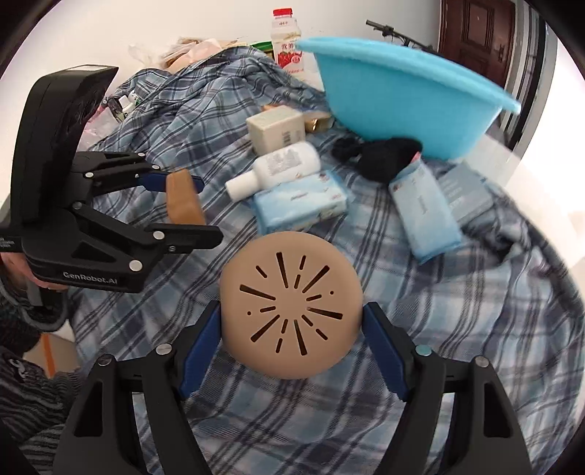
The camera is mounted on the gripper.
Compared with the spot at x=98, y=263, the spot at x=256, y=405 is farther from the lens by 4.0 centimetres.
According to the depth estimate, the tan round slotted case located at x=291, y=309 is 10.9 centimetres from the camera.
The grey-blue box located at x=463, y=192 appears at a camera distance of 14.7 centimetres.
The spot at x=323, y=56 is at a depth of 17.1 centimetres.
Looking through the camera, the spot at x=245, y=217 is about 20.8 centimetres away.
